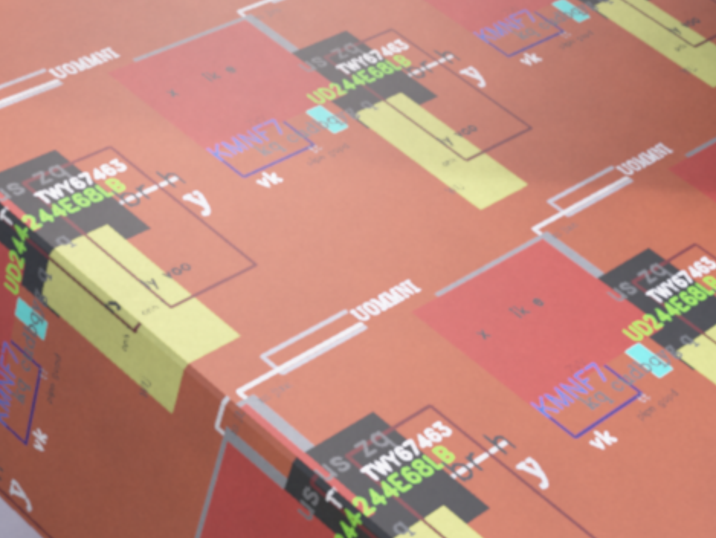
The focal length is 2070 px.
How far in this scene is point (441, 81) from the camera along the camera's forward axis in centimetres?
38.0

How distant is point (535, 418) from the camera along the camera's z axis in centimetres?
31.5

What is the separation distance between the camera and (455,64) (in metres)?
0.39

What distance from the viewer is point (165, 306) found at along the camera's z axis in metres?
0.31

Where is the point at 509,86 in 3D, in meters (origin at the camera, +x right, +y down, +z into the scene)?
(0.028, -0.034, 0.385)

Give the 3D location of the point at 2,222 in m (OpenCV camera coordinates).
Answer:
(-0.056, -0.007, 0.324)

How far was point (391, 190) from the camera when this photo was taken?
13.82 inches

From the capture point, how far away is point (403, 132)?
36.5cm

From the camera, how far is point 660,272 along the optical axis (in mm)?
352

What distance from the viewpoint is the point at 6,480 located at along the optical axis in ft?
1.15

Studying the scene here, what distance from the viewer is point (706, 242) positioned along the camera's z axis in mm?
362
